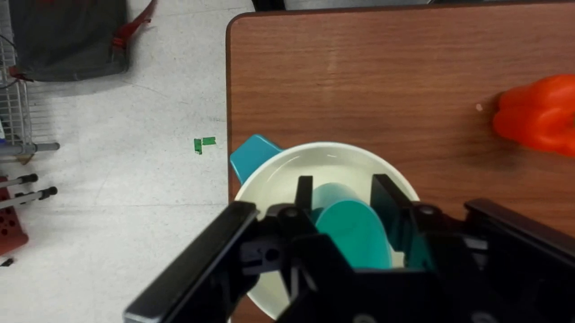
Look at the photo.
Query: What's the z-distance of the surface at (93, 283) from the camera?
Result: 1154 mm.
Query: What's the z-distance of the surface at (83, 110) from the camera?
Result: 1105 mm.
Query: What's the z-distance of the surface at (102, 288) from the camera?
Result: 1151 mm.
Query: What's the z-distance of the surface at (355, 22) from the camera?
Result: 250 mm.
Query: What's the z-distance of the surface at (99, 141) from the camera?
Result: 1107 mm.
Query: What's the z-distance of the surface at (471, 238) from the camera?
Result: 110 mm.
